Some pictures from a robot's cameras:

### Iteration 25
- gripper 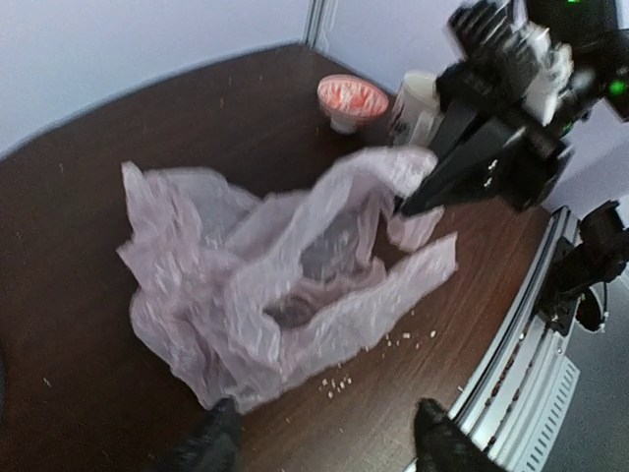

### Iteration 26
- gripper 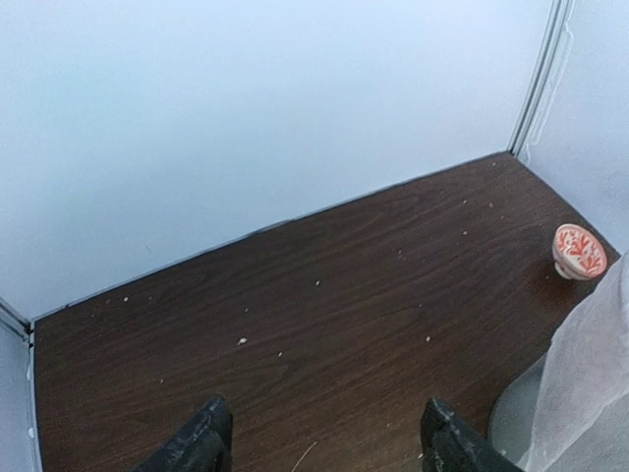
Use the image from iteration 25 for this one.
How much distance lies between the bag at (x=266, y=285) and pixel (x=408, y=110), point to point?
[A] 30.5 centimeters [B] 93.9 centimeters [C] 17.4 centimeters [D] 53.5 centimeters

A

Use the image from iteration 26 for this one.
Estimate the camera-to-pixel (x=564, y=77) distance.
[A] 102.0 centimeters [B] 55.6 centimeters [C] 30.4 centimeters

B

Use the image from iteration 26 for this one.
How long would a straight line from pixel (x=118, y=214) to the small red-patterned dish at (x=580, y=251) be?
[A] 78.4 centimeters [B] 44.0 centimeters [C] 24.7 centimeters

A

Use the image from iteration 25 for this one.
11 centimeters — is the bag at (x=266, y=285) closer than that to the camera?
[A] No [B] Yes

A

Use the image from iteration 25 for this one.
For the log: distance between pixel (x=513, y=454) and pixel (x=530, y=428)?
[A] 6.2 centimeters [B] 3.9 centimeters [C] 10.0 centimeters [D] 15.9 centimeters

B

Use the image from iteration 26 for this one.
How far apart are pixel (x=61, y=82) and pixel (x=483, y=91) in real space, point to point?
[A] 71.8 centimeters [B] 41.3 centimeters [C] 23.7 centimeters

A

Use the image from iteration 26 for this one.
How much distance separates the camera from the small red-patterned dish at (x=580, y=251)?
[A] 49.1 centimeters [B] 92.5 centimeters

A

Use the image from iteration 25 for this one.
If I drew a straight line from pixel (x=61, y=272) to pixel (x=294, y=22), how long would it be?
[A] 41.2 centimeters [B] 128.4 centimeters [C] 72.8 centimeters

C

